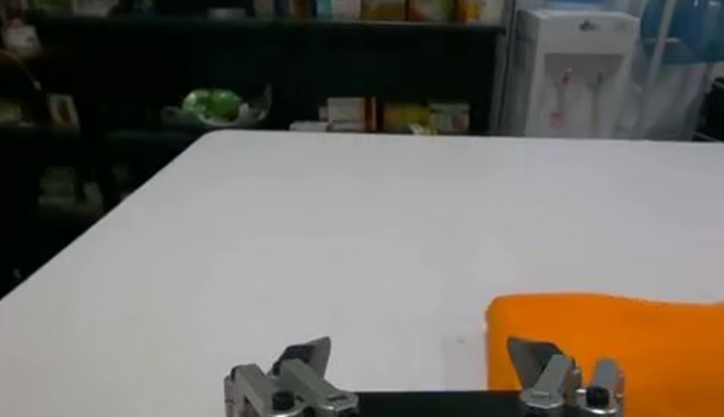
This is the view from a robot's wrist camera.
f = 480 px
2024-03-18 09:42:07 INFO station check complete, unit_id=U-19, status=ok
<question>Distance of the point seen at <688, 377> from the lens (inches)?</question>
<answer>9.7 inches</answer>
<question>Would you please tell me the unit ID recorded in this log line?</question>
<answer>U-19</answer>
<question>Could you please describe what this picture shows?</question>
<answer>A two-fingered metal gripper is in front of a white table with an orange item on its right side, with dark shelves and a white water dispenser in the background.</answer>
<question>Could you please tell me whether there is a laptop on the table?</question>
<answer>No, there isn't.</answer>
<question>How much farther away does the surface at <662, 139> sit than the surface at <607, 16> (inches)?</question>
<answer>19.4 inches</answer>
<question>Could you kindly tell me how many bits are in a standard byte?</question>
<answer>Eight bits</answer>
